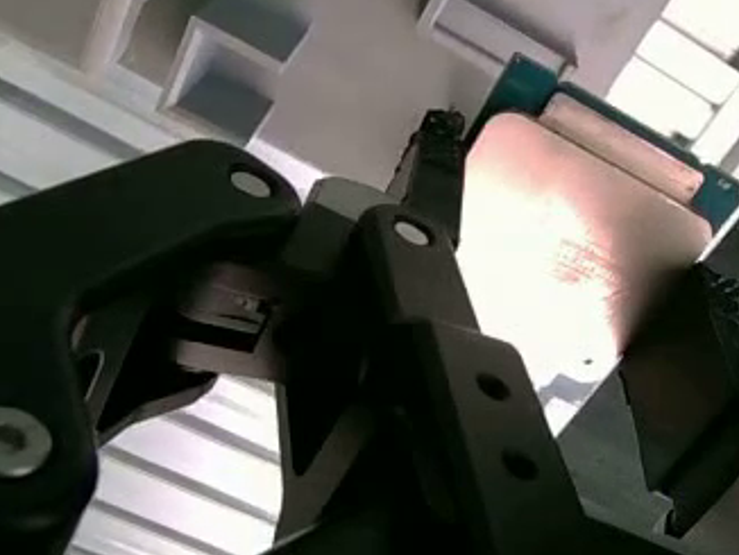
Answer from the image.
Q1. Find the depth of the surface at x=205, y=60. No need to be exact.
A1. 33 centimeters.

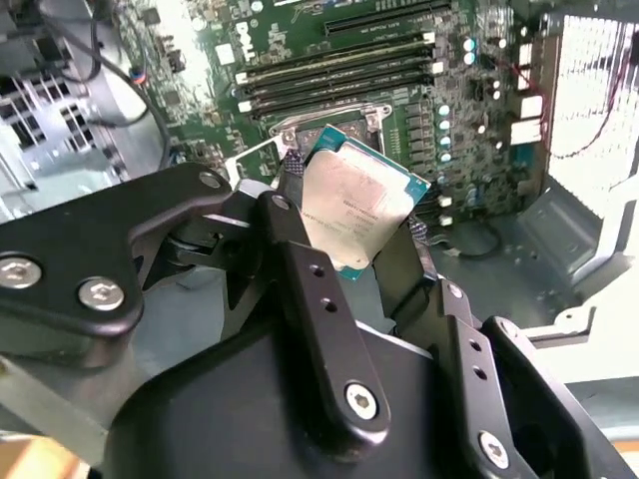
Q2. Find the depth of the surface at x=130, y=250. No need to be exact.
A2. 7 centimeters.

